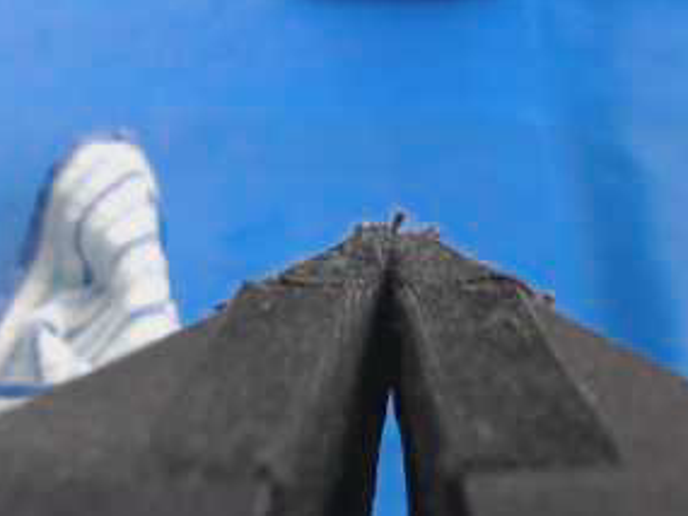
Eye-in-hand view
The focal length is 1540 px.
Q1. Tell me if pixel (206, 172) is nearer to the camera than 530 mm.
1. Yes 2. No
A1. 2

Q2. Between pixel (611, 20) and pixel (206, 172), what's the distance?
1. 1831 mm 2. 925 mm 3. 467 mm 4. 236 mm
A2. 4

Q3. how far away is pixel (20, 47) from pixel (49, 95)
1. 94 mm 2. 24 mm 3. 48 mm 4. 185 mm
A3. 3

Q4. I'd like to know which is nearer the camera: pixel (611, 20) or pixel (585, 237).
1. pixel (611, 20) 2. pixel (585, 237)
A4. 2

Q5. How far away does pixel (20, 47) sit from the point where this was shot?
1. 2251 mm 2. 755 mm 3. 1564 mm 4. 1086 mm
A5. 2

Q6. What's the camera's distance to pixel (228, 143)?
1. 688 mm 2. 422 mm
A6. 1

Q7. camera to pixel (624, 177) distance pls
1. 173 mm 2. 670 mm 3. 340 mm
A7. 2

